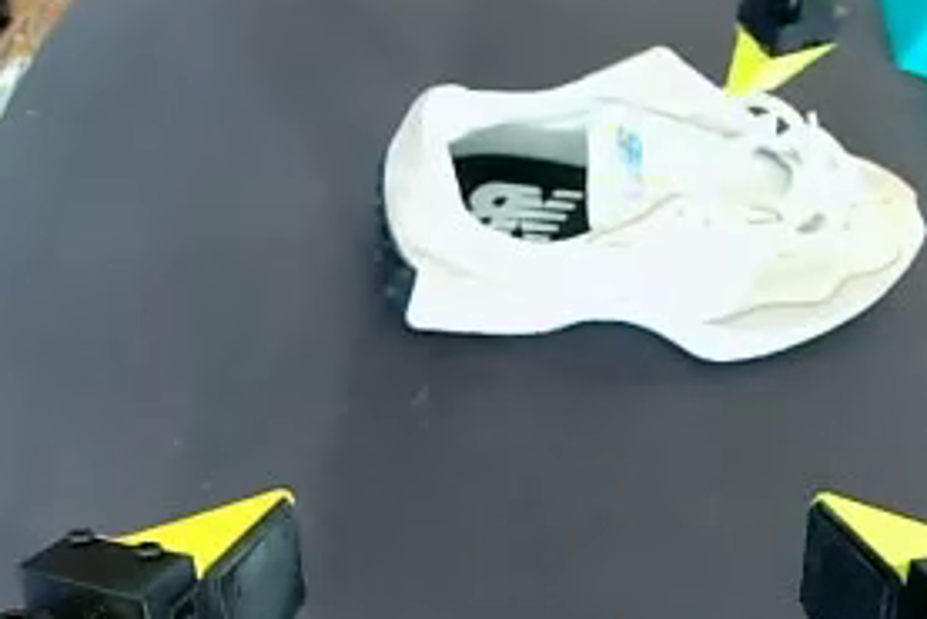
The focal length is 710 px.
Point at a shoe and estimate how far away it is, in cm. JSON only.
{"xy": [644, 215], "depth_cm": 28.5}
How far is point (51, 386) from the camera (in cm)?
31.2
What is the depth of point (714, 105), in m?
0.32
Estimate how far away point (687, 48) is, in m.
0.46
